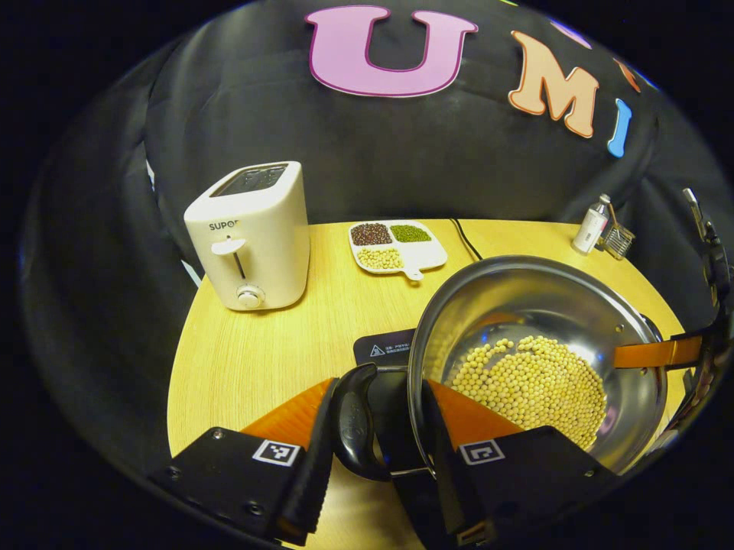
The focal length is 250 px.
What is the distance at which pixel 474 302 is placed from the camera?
0.606ft

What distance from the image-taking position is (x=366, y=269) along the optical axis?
34.2 cm

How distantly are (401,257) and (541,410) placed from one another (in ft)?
0.977

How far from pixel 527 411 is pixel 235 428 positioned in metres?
0.265

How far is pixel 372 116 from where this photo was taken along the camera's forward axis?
33.9 centimetres

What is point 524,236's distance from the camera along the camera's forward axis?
0.475m

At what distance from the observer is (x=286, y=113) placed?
0.315m

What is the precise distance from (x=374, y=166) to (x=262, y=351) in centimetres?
39.3

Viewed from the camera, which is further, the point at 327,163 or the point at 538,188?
the point at 538,188

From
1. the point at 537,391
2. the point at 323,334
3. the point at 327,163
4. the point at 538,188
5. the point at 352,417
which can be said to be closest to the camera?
the point at 352,417

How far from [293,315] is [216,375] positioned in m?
0.127

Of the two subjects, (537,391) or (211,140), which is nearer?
(537,391)

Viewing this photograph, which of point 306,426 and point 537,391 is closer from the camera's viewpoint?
point 306,426

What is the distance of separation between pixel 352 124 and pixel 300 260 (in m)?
0.286

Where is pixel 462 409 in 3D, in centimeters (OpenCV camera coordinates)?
(4.3, 7.0, 8.9)

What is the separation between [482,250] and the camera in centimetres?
41.7

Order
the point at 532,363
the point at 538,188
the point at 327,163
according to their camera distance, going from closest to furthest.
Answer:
the point at 532,363 < the point at 327,163 < the point at 538,188

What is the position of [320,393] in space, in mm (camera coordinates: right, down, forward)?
(-25, 71, 114)

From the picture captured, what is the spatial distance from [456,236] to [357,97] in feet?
1.152

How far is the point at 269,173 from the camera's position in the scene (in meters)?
0.306

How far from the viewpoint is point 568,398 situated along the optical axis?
0.460ft

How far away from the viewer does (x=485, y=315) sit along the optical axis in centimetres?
19.9

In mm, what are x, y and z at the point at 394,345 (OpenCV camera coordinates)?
(24, 74, 214)
